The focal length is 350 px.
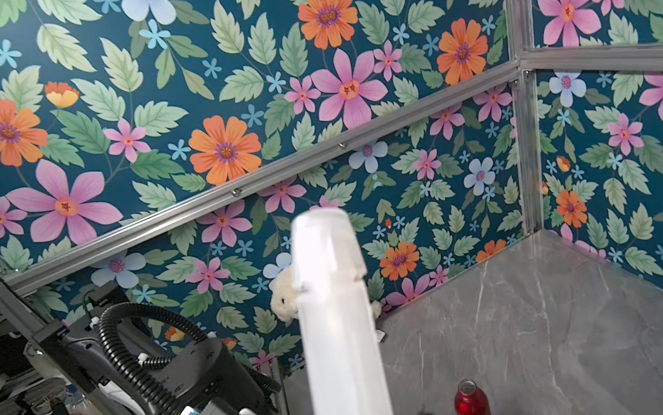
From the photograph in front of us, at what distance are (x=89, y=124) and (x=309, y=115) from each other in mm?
343

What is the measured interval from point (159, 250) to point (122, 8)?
1.185 ft

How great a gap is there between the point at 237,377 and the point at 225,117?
0.459 m

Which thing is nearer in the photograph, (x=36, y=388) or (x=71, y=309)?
(x=71, y=309)

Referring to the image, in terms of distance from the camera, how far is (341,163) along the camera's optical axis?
0.726 meters

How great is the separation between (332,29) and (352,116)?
14.2cm

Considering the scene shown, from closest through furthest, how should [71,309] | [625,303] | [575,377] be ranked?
[575,377] < [625,303] < [71,309]

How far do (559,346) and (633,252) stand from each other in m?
0.246

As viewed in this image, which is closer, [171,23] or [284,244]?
[171,23]

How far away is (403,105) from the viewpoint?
2.356ft

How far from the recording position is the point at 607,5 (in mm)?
550

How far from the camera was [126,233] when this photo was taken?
63.6cm

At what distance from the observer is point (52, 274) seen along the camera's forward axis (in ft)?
2.050

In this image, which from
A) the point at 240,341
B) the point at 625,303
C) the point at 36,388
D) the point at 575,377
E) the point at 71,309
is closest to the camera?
the point at 575,377

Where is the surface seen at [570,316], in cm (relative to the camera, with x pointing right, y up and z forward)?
(45.5, -19.2, 62.2)

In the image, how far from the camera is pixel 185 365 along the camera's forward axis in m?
0.287

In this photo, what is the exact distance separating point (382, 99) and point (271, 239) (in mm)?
341

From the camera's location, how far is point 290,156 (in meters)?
0.676

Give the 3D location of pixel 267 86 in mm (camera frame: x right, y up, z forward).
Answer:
(-106, 194, 646)

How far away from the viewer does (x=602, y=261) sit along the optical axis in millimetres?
701

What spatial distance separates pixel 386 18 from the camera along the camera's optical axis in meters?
0.665

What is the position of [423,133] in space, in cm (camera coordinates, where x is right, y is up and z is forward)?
(19.9, 14.6, 75.0)
